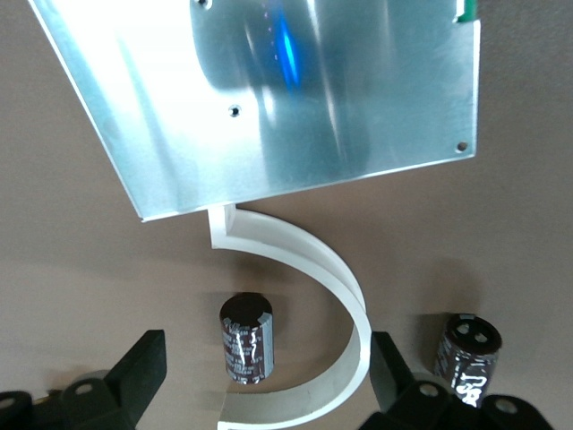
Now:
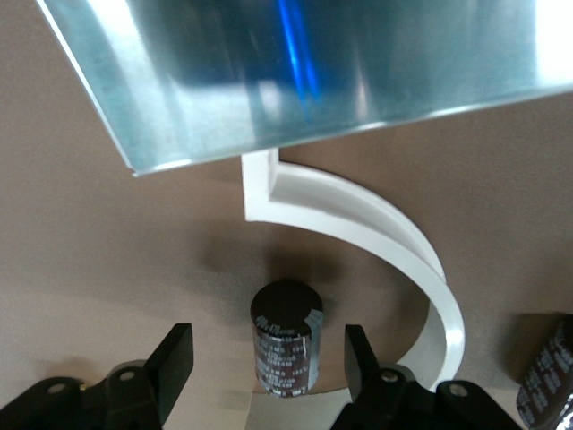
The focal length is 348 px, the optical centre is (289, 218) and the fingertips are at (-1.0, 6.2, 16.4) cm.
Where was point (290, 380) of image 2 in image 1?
[250, 367]
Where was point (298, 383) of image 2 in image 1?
[256, 371]
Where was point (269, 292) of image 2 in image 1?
[233, 301]
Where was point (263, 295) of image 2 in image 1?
[229, 303]
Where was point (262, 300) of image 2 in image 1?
[228, 307]
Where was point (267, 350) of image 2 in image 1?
[231, 343]
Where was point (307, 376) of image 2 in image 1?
[263, 365]
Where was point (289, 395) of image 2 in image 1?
[250, 381]
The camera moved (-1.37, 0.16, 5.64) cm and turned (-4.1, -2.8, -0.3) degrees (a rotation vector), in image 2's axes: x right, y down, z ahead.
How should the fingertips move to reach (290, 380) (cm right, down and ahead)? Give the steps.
In image 1: (250, 367)
Lens distortion: small
With the camera's turn undone = (250, 367) rotated by (4.1, 2.8, 0.3) degrees = (267, 338)
Parallax in y = 338 − 380 = -42 px
Pixels from centre = 338 − 218 = 120 px
Depth = (focal length × move down − pixels from centre × move ahead) / parallax = (348 × 0.16 − 120 × 5.64) / (-42) = (55.68 − 676.8) / (-42) = -621.12 / (-42) = 14.8 cm
Right of the camera = (x − centre x) × depth / focal length = (290 − 289) × 14.8 / 348 = 0.0 cm
Down from the camera = (y − centre y) × depth / focal length = (380 − 218) × 14.8 / 348 = 6.9 cm
From the fingertips = (right, down, depth) − fingertips = (0.0, 6.9, 14.8) − (-1.0, 6.2, 16.4) = (1.0, 0.7, -1.6) cm
Is that point where the fingertips would close? yes
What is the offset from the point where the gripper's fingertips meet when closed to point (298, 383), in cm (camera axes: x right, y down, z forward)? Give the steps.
In image 1: (256, 371)
Lens distortion: small
With the camera's turn undone = (256, 371) rotated by (4.1, 2.8, 0.3) degrees = (273, 342)
Parallax in y = 342 − 383 = -41 px
Pixels from centre = 342 − 218 = 124 px
Depth = (focal length × move down − pixels from centre × move ahead) / parallax = (348 × 0.16 − 124 × 5.64) / (-41) = (55.68 − 699.36) / (-41) = -643.68 / (-41) = 15.7 cm
Right of the camera = (x − centre x) × depth / focal length = (298 − 289) × 15.7 / 348 = 0.4 cm
Down from the camera = (y − centre y) × depth / focal length = (383 − 218) × 15.7 / 348 = 7.4 cm
From the fingertips = (right, down, depth) − fingertips = (0.4, 7.4, 15.7) − (-1.0, 6.2, 16.4) = (1.4, 1.2, -0.7) cm
Is that point where the fingertips would close? maybe
